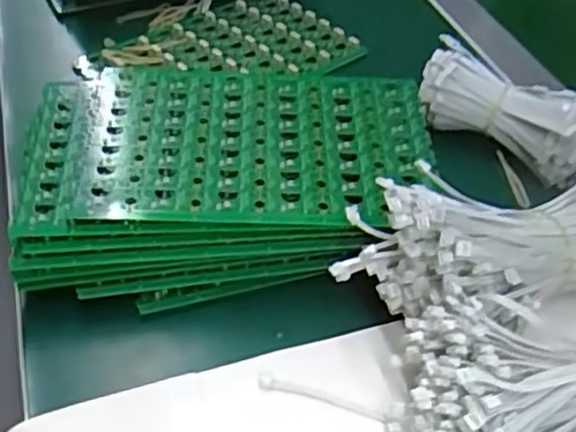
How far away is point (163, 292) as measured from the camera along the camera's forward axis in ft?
1.169

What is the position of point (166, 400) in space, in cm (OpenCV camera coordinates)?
(-5.5, 8.3, 32.3)

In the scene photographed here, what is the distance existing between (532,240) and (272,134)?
14.2 centimetres

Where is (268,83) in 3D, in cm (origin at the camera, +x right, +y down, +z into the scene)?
(-1.1, -7.5, 40.6)

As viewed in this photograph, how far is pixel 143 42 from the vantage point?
0.520 metres

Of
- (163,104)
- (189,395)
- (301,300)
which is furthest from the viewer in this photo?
(163,104)

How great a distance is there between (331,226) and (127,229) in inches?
3.81

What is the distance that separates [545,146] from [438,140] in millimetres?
72

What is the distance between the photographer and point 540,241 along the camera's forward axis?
33.5 cm

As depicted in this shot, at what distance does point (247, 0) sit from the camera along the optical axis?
56.5cm

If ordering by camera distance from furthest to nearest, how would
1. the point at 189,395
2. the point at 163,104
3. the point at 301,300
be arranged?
the point at 163,104
the point at 301,300
the point at 189,395

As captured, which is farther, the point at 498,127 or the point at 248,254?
the point at 498,127

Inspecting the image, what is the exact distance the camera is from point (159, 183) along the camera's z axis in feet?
1.163

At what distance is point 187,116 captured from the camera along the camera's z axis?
38.9 cm

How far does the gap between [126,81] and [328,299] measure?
170mm

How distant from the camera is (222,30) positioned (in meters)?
0.534

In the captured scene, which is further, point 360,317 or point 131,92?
point 131,92

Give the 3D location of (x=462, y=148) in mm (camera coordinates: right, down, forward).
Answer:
(111, -43, 460)

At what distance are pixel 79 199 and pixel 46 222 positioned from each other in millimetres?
19

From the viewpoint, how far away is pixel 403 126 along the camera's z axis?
0.391 meters

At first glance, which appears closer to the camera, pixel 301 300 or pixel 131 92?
pixel 301 300

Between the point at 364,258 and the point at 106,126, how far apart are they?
0.521ft

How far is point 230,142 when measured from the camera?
1.237ft
